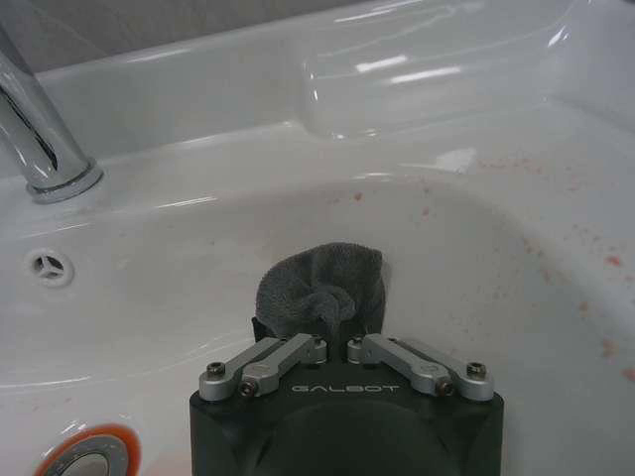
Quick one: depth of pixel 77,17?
Approximately 27.8cm.
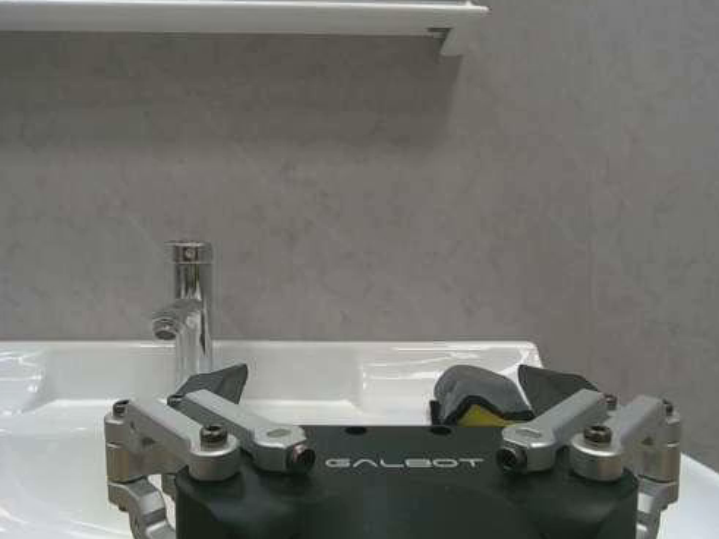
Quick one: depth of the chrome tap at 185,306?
Approximately 58.3cm.
